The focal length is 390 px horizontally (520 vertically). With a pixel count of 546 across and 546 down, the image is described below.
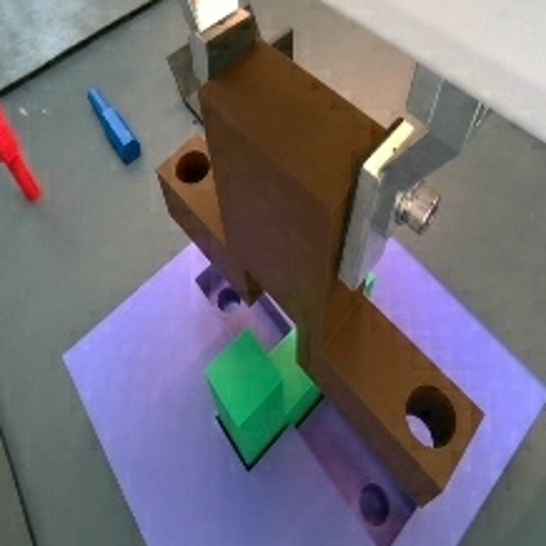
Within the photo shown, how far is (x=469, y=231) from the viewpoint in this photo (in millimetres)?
370

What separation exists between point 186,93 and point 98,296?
0.692 feet

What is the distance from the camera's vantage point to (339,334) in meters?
0.181

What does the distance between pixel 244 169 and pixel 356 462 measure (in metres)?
0.177

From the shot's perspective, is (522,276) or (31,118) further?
(31,118)

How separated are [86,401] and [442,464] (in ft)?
0.709

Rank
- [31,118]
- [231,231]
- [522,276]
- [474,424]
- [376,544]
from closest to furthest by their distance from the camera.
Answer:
[474,424]
[231,231]
[376,544]
[522,276]
[31,118]

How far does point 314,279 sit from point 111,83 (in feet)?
1.458

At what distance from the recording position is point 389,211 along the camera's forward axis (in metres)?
0.115

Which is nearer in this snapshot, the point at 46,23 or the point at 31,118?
the point at 31,118

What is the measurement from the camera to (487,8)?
2.30 inches

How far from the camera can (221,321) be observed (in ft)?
0.916

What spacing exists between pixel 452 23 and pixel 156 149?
411 mm

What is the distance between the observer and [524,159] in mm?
406

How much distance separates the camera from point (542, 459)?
283mm

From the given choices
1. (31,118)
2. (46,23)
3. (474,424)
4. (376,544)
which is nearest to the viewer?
(474,424)

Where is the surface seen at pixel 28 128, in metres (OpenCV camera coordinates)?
(-0.292, -0.129, 0.457)

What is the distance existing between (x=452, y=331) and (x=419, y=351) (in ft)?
0.360

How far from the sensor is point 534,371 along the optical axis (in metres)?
0.311

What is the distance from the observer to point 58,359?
12.99 inches

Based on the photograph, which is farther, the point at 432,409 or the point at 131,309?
the point at 131,309

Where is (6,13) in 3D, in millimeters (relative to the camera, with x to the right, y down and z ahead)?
(-335, -244, 480)

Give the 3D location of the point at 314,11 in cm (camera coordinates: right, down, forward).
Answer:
(5.7, -26.9, 53.6)
